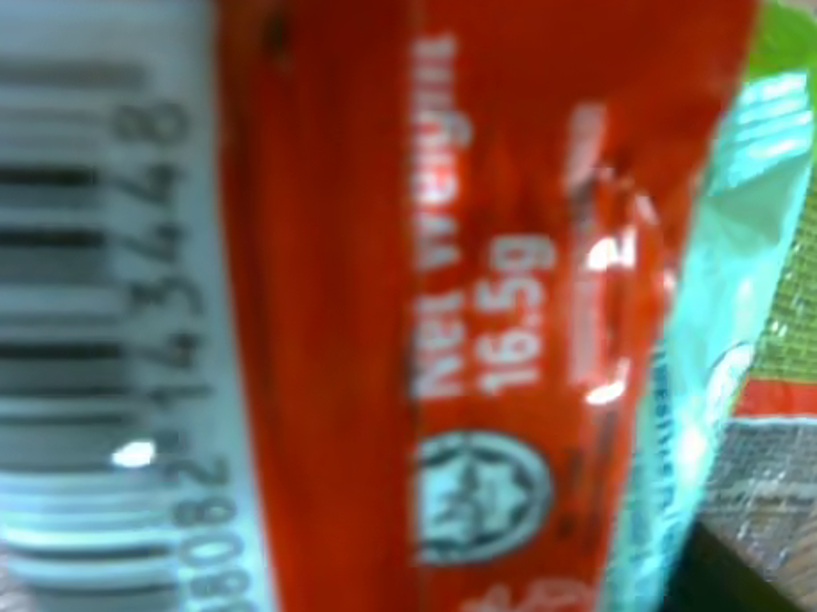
Starting at the middle of the photo, does the path to the white barcode label seen at (109,97) head towards or away from the left border? Answer: Towards
Fill the blank with right or left so the sentence is incorrect for the camera view: 'The gripper is not to the ___ of the white barcode label seen at (109,97).' Answer: Right
